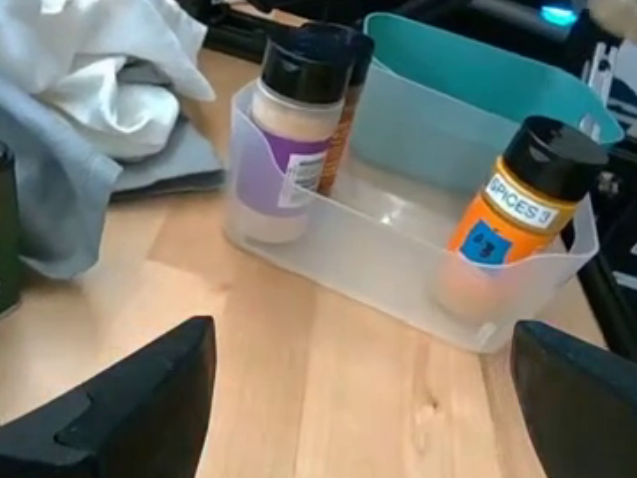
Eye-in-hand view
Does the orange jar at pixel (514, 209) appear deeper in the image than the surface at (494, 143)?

No.

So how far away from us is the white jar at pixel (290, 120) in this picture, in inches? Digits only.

11

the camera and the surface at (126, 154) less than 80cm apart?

Yes.

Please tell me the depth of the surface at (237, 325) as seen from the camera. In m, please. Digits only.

0.28

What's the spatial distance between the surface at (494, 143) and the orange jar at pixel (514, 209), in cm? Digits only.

12

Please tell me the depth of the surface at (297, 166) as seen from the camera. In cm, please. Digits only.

29

